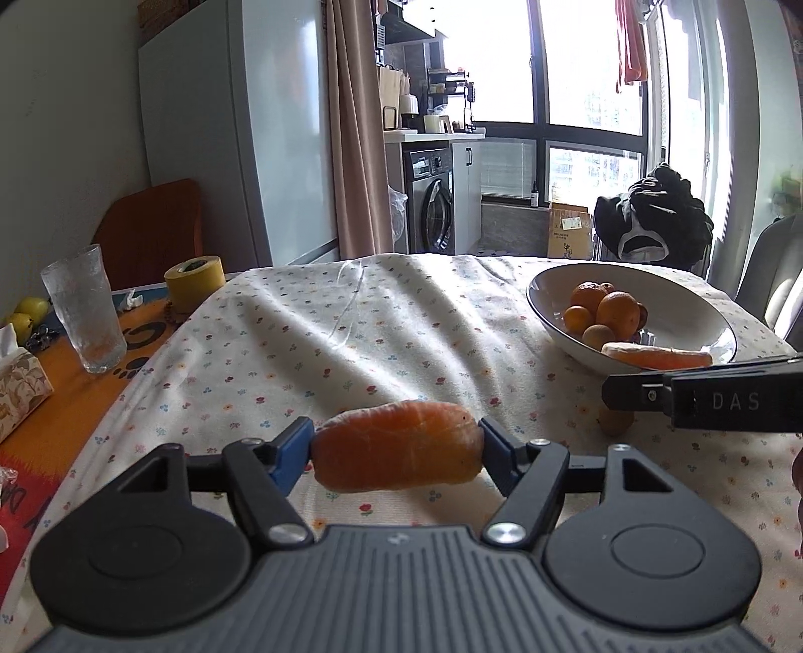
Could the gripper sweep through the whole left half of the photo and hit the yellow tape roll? Yes
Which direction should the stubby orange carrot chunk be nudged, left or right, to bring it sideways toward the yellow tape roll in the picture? Left
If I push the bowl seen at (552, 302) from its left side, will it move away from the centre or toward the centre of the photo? Away from the centre
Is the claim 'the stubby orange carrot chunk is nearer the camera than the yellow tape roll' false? No
